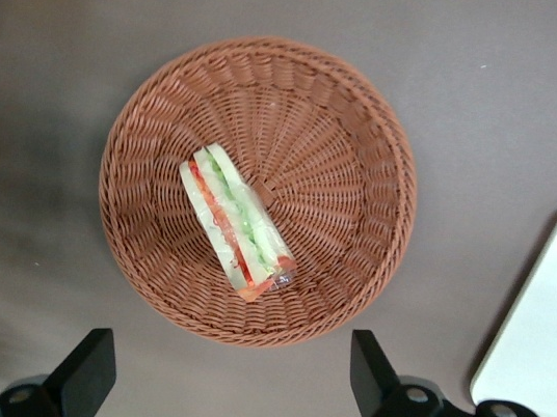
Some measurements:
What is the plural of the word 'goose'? geese
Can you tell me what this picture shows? A wrapped sandwich lies in a round reddish-brown wicker basket on a grey surface, with two black gripper fingers at the bottom and part of a white object at the right.
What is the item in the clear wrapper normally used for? eating
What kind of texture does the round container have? woven wicker
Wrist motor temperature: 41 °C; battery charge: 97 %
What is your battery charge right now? My battery charge is 97 %.
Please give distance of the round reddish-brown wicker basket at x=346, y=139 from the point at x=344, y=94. roughly 5.4 centimetres
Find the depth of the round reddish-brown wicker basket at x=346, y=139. roughly 40.1 centimetres
